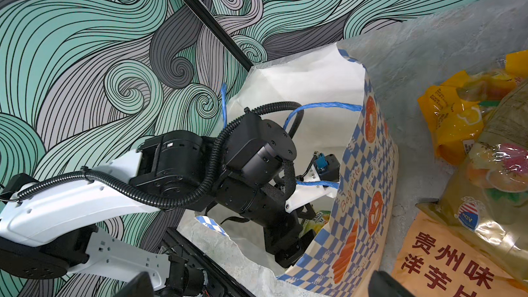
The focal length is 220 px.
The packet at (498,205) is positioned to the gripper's right.
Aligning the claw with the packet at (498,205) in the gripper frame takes 287 millimetres to the right and 76 millimetres down.
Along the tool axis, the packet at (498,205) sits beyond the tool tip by 144 millimetres.
